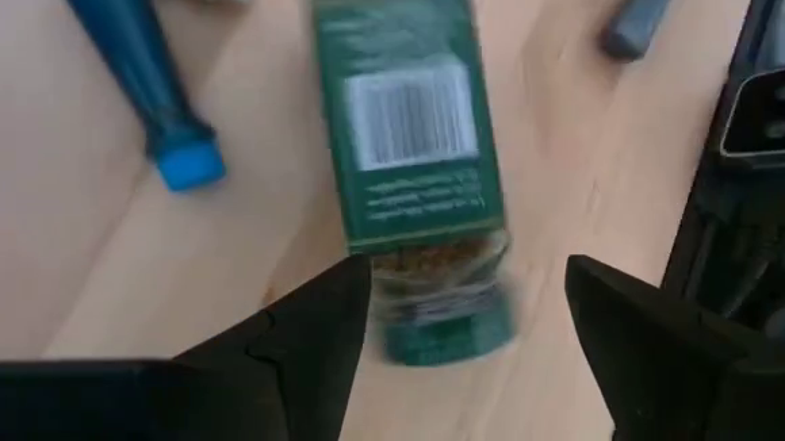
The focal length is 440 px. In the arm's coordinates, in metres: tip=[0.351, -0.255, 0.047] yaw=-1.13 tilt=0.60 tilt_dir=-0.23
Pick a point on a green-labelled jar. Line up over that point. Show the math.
Green-labelled jar: pixel (417, 157)
Where the gripper would land: (465, 277)
Gap right in the picture ≈ -0.015 m
Gap up in the picture ≈ 0.028 m
Picture right, in the arm's axes = (cos(yaw), sin(yaw)) = (cos(-1.13), sin(-1.13)) = (0.427, -0.904)
Picture up, in the arm's axes = (-sin(yaw), cos(yaw)) = (0.904, 0.427)
Move = gap right · picture right + gap up · picture up = -0.015 · (0.427, -0.904) + 0.028 · (0.904, 0.427) = (0.019, 0.026) m
Target = tip + move = (0.351, -0.255) + (0.019, 0.026) = (0.370, -0.229) m
Distance to move = √(0.019² + 0.026²) = 0.032 m
Lined up already (within 0.02 m)? 0.032 ≥ 0.02, so no
